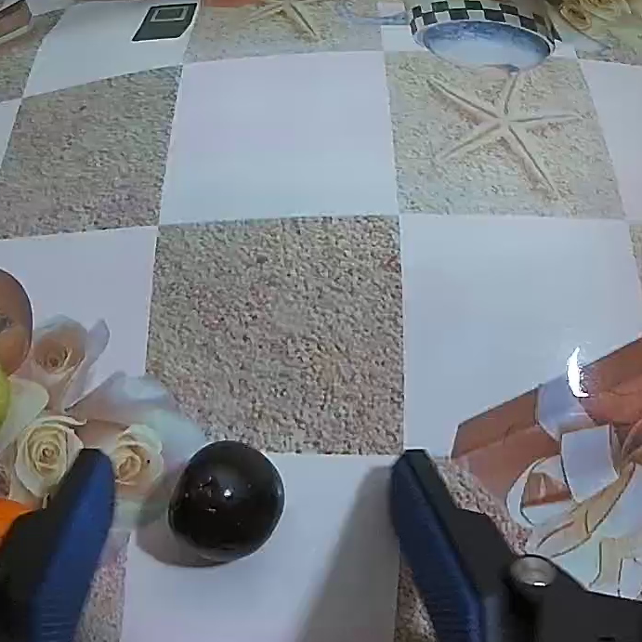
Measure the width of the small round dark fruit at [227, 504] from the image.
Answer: 0.9 in
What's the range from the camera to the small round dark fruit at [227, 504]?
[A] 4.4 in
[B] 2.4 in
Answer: [A]
